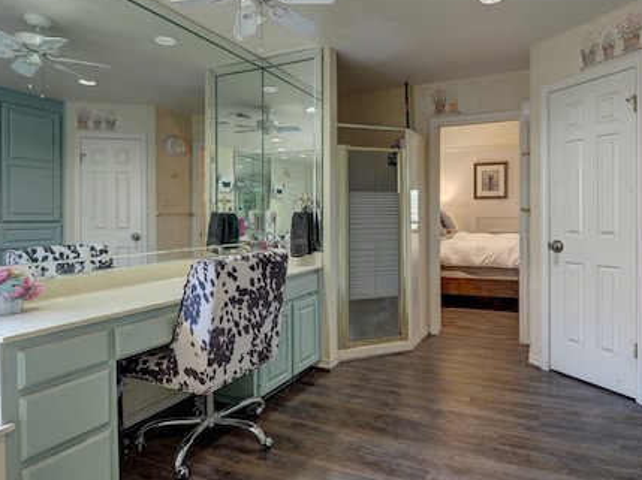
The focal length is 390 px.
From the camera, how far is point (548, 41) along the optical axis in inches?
103

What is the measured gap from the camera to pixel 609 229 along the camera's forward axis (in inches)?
91.0

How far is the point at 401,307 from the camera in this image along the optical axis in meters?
3.44

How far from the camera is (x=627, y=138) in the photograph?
217 cm

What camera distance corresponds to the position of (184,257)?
2659mm

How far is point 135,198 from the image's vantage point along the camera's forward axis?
2342 mm

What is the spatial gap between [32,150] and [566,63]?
3235 mm

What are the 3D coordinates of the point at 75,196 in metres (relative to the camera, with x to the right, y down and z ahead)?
(-1.18, -0.22, 2.09)

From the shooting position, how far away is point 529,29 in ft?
8.12

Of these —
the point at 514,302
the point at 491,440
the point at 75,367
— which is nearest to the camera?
the point at 75,367

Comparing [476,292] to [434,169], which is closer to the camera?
[434,169]

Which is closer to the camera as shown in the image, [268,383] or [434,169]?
[268,383]

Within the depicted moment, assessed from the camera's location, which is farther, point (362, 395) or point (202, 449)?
point (362, 395)

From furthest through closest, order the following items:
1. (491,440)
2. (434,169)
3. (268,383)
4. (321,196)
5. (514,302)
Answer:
(514,302) > (434,169) > (321,196) > (268,383) > (491,440)

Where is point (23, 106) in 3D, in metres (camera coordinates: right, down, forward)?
(-1.31, -0.60, 1.92)

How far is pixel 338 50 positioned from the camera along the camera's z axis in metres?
3.01

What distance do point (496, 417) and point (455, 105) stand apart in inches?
109

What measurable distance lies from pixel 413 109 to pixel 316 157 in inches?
53.8

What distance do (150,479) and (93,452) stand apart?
368 mm

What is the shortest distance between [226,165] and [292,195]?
0.56 m

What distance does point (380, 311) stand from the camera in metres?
3.44

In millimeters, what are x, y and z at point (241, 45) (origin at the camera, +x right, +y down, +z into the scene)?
(-565, -1469, 2966)

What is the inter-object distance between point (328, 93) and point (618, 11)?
2.02 meters
